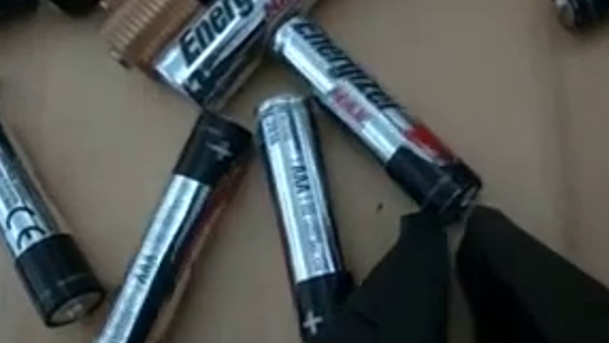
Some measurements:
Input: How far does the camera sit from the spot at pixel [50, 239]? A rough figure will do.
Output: 12 cm
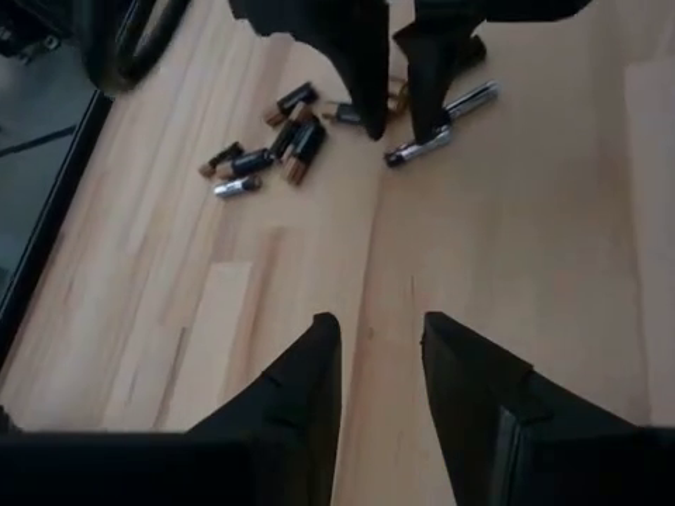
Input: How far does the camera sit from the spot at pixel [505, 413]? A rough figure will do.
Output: 6 cm
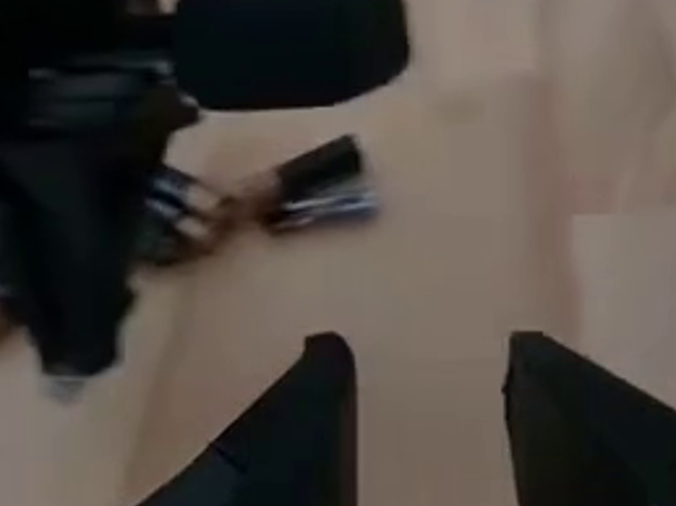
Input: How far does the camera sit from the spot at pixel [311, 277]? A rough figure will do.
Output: 30 cm
